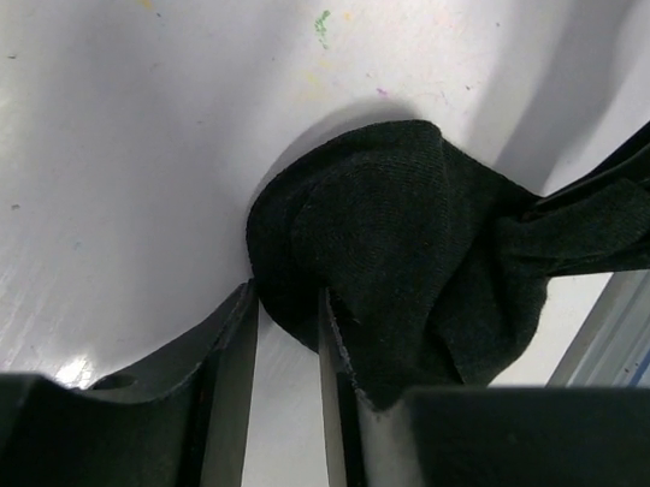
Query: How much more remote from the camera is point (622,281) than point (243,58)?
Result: My estimate is 5.4 inches.
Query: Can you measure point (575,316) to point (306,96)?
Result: Approximately 7.8 inches.
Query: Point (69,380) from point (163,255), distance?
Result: Estimated: 1.8 inches.
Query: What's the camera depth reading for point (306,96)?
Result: It's about 5.6 inches away.
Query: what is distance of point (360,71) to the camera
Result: Roughly 5.8 inches.
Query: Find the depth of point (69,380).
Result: 5.2 inches.
